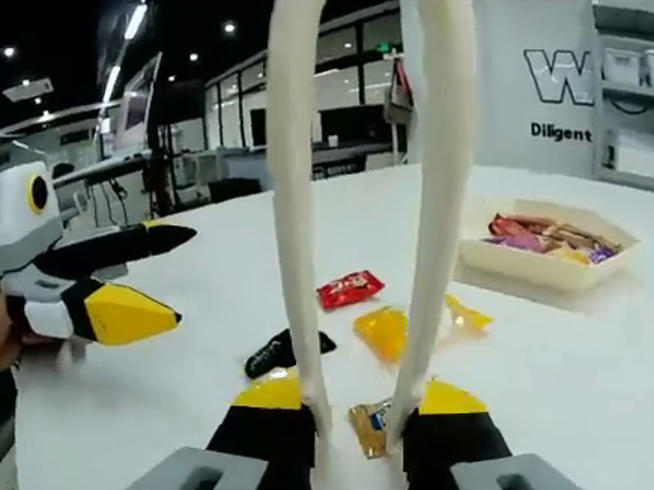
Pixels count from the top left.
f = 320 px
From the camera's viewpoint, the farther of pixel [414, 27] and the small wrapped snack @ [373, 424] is pixel [414, 27].
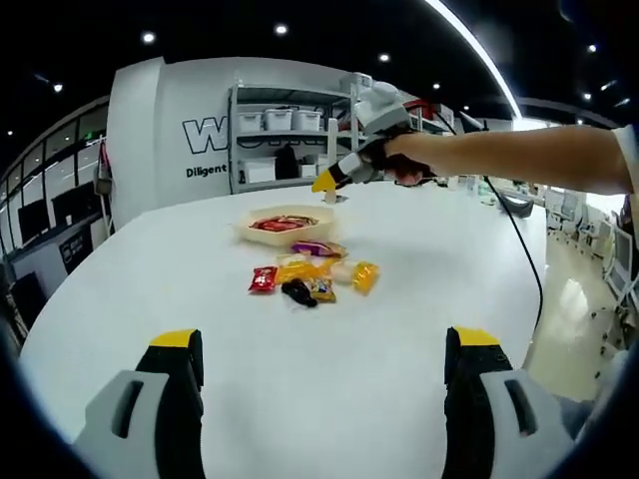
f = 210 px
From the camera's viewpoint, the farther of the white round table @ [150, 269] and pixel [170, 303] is the white round table @ [150, 269].
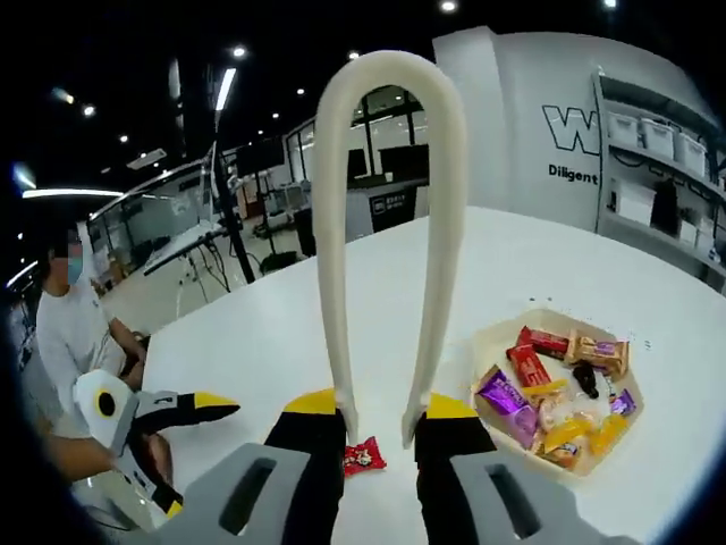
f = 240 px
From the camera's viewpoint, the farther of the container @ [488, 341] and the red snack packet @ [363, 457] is the container.
